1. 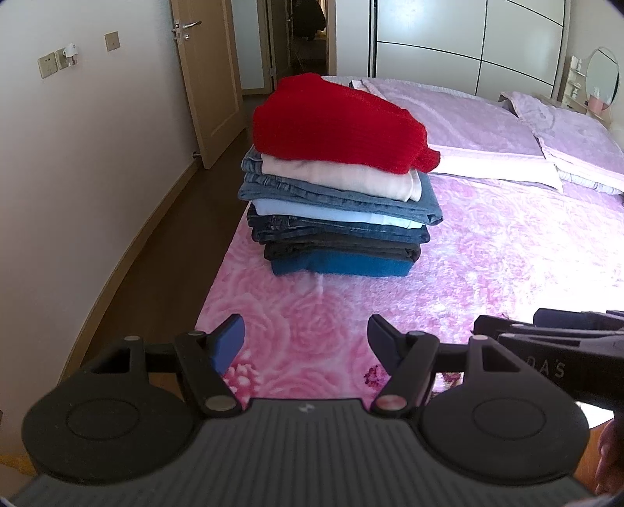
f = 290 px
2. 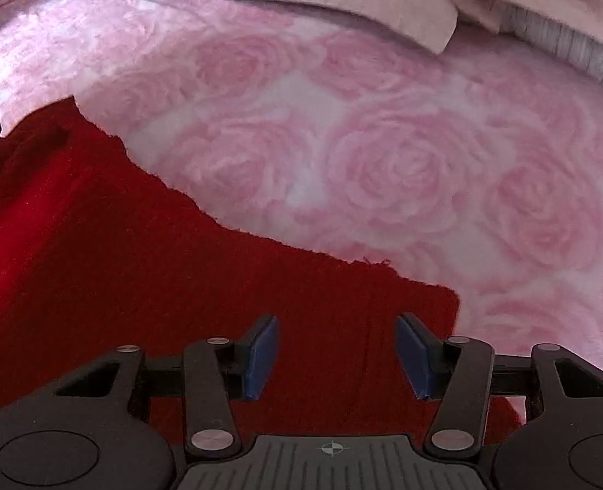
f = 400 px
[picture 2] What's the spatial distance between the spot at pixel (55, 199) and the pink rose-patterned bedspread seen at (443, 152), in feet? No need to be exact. 1 foot.
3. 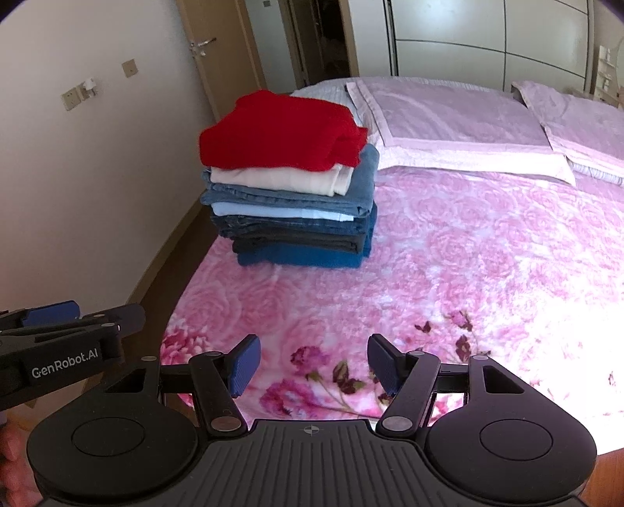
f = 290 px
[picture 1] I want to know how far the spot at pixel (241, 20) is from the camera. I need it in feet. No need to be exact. 8 feet.
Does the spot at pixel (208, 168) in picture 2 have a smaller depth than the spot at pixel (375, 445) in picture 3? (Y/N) N.
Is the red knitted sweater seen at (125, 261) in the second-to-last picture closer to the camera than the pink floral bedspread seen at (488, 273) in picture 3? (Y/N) Y.
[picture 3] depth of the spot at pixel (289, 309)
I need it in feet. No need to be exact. 2 feet.
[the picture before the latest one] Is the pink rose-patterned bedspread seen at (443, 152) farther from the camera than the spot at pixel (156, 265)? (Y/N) Y.
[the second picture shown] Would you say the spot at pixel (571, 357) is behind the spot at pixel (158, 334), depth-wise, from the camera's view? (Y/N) N.
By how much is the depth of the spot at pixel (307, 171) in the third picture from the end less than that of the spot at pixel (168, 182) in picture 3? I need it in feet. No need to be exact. 4 feet.
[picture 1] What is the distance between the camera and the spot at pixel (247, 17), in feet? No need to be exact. 8 feet.
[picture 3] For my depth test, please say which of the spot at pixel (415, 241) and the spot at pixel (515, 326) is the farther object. The spot at pixel (415, 241).
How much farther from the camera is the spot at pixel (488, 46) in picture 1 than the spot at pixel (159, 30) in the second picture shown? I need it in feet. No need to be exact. 4 feet.
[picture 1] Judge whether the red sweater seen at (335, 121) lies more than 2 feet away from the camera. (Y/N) N.
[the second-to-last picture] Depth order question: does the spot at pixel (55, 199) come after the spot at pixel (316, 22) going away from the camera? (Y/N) N.
